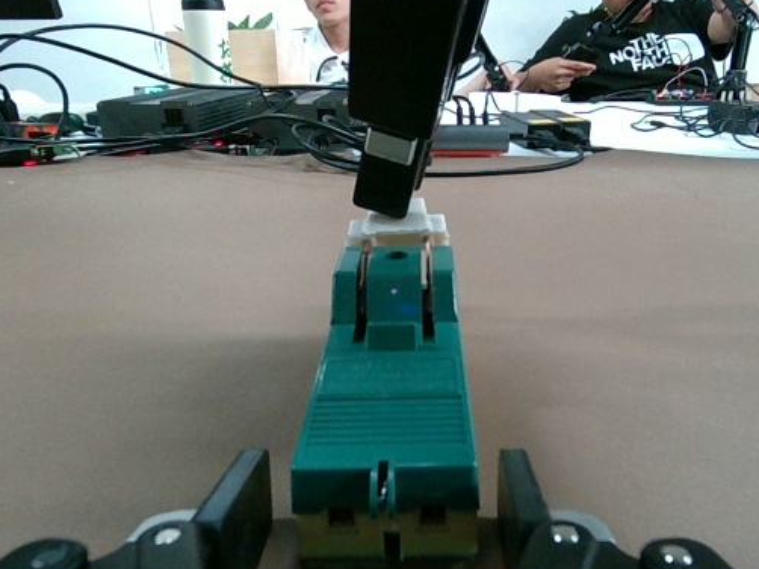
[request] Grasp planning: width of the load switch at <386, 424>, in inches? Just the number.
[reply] 1.7
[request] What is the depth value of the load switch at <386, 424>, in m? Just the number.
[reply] 0.145
